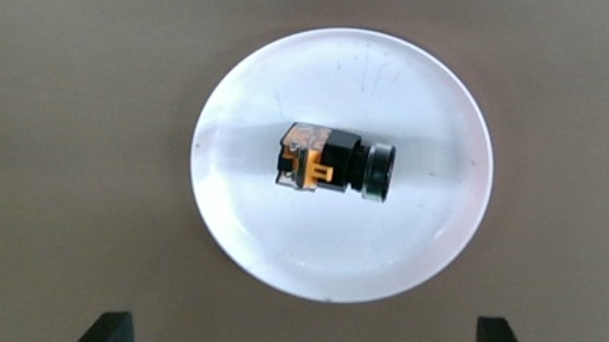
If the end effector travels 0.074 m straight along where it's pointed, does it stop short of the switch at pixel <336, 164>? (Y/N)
Y

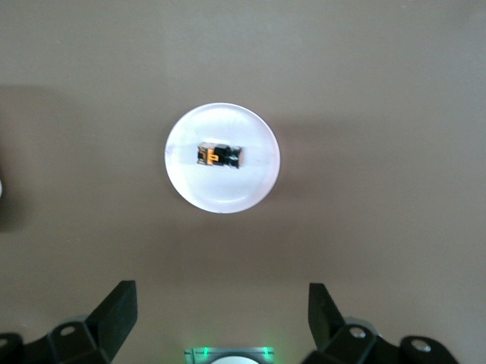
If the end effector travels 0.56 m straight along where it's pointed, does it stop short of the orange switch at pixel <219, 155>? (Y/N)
N

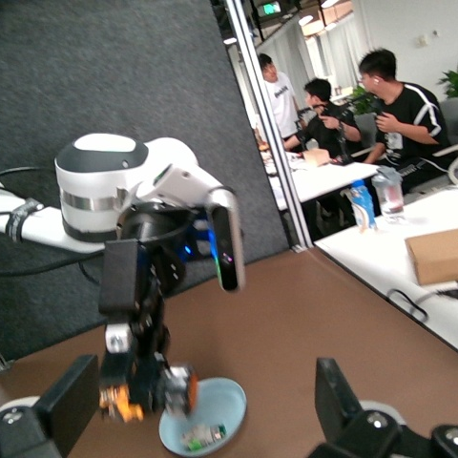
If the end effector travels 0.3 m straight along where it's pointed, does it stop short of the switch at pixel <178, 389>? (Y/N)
N

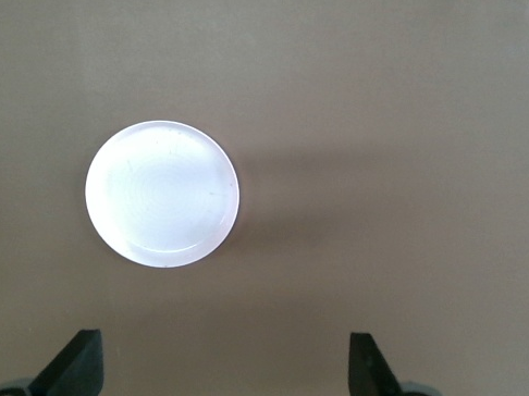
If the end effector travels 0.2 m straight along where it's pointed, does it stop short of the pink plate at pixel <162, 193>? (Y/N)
Y

